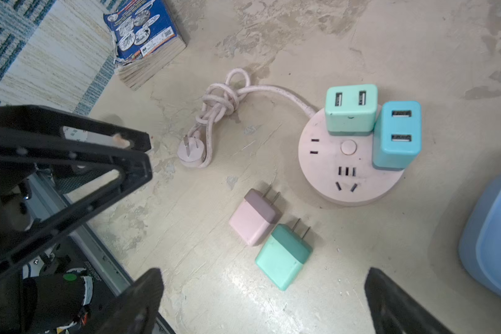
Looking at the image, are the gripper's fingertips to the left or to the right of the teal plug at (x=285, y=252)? left
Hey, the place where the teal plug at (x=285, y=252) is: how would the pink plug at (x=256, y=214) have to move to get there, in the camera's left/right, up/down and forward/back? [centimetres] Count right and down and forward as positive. +2.8, +3.1, -1.9
